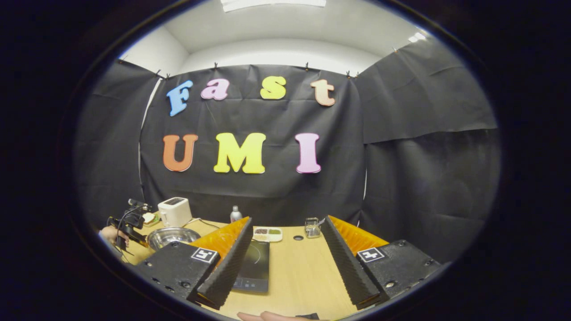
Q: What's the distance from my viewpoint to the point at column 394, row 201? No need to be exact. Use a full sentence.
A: The point at column 394, row 201 appears at a camera distance of 63 centimetres.
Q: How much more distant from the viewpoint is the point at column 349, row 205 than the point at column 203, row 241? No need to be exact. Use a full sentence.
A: The front-to-back separation from the point at column 203, row 241 back to the point at column 349, row 205 is 86 centimetres.
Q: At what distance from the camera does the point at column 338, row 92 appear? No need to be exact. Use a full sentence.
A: The distance from the camera to the point at column 338, row 92 comes out to 101 centimetres.
